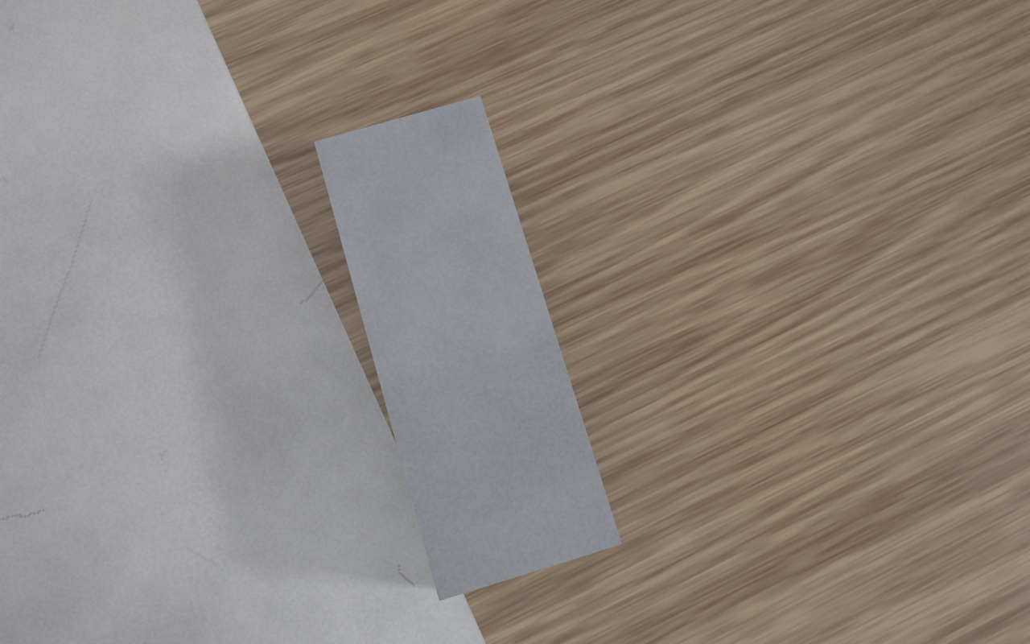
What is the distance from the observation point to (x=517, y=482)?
0.194 meters

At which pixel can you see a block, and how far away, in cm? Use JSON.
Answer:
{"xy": [464, 349], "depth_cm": 20.0}

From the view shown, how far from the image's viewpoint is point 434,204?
8.16 inches

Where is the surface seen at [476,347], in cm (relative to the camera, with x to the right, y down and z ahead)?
(-0.8, 0.5, 20.0)

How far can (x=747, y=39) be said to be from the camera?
0.257 metres

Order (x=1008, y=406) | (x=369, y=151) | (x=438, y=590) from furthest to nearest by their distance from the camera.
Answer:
(x=1008, y=406)
(x=369, y=151)
(x=438, y=590)

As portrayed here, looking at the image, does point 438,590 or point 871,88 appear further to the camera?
point 871,88

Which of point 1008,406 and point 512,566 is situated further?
point 1008,406

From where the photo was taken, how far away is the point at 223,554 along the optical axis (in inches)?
8.94

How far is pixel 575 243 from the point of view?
0.800ft

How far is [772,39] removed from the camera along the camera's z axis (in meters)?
0.257

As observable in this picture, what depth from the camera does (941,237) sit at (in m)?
0.245

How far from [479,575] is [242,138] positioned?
13.3 centimetres

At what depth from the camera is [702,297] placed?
24.1 cm

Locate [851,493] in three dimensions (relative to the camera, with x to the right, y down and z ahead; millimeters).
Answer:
(82, 42, 231)

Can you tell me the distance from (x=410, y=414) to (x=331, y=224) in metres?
0.070

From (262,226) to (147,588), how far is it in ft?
0.306

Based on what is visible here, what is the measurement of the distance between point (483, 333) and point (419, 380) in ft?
0.055
